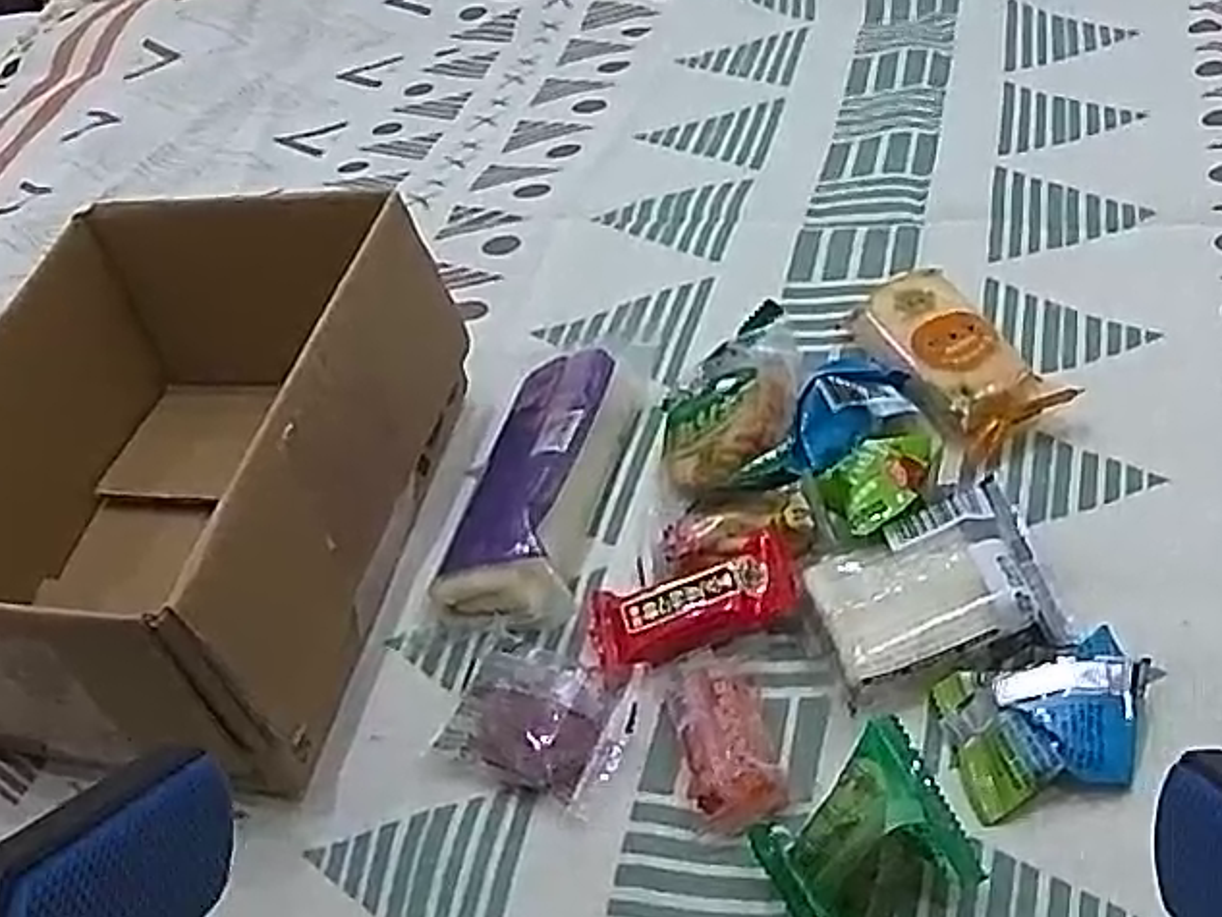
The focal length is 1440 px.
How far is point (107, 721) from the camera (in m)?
0.413
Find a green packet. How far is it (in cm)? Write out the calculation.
Pixel: (879, 831)
Edge pixels: (790, 914), (937, 791)
Size in the image = √((937 - 790)² + (914 - 791)²) = 192 px
Real size ≈ 5.1 cm
Depth = focal length × real size / size in the image = 1440 × 5.1 / 192 = 38.2 cm
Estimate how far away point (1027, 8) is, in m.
0.737
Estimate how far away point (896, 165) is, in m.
0.646
